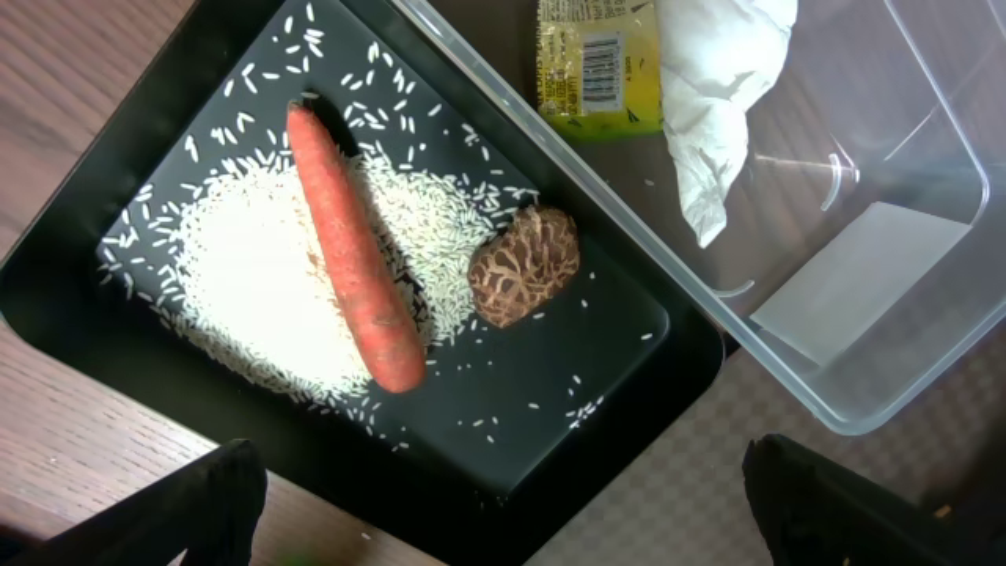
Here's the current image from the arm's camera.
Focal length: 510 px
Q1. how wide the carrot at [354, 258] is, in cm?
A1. Around 2.4 cm

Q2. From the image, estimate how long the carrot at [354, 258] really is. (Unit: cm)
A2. Around 13.2 cm

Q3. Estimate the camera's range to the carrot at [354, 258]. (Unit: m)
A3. Around 0.221 m

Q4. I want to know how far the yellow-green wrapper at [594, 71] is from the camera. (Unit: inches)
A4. Around 8.3 in

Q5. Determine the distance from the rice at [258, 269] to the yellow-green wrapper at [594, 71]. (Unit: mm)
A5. Around 175 mm

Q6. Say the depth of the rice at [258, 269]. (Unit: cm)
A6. Around 23.9 cm

